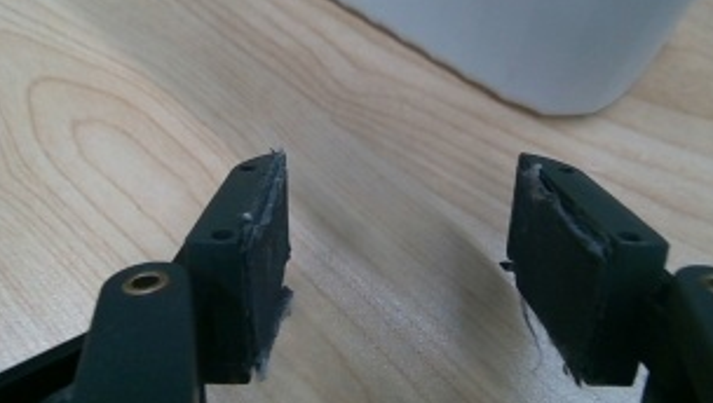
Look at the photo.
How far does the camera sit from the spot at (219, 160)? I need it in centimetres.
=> 12.8 centimetres
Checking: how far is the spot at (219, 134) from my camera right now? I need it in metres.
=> 0.132 metres
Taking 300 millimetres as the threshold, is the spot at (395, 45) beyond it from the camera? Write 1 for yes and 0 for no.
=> 0
